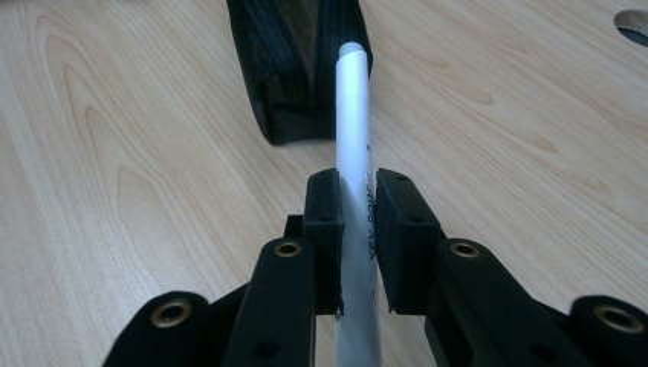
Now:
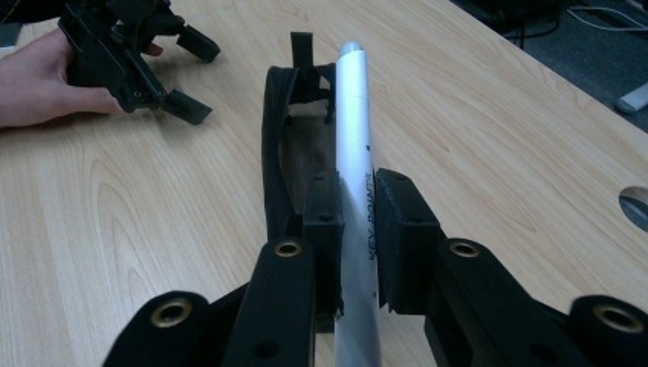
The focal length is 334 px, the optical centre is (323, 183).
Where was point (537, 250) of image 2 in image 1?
[530, 67]
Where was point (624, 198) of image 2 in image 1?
[620, 22]
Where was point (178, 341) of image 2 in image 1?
on the gripper
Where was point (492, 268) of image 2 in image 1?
on the gripper
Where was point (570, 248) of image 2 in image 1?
[565, 64]
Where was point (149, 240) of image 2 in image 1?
[107, 81]
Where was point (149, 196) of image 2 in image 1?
[104, 44]
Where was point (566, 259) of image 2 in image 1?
[561, 73]
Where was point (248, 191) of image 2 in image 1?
[215, 34]
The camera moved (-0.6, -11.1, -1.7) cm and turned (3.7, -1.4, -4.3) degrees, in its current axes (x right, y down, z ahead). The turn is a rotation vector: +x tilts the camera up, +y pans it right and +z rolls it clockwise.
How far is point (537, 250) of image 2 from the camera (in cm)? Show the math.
Same point in image 1: (530, 67)
Lens distortion: small
Without the rotation = (530, 67) rotated by (-3.7, 1.4, 4.3) degrees = (545, 105)
Disparity in y = 105 - 250 = -145 px
Pixels from centre = 105 - 183 = -78 px
Depth = (focal length · move down - pixels from centre · move ahead) / disparity = (334 · (-11.1) - (-78) · (-1.7)) / (-145) = (-3707.4 - 132.6) / (-145) = -3840 / (-145) = 26.5 cm
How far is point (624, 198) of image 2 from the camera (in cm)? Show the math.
Same point in image 1: (620, 22)
Lens distortion: small
Without the rotation = (620, 22) rotated by (-3.7, 1.4, 4.3) degrees = (637, 67)
Disparity in y = 67 - 198 = -131 px
Pixels from centre = 67 - 183 = -116 px
Depth = (focal length · move down - pixels from centre · move ahead) / disparity = (334 · (-11.1) - (-116) · (-1.7)) / (-131) = (-3707.4 - 197.2) / (-131) = -3904.6 / (-131) = 29.8 cm
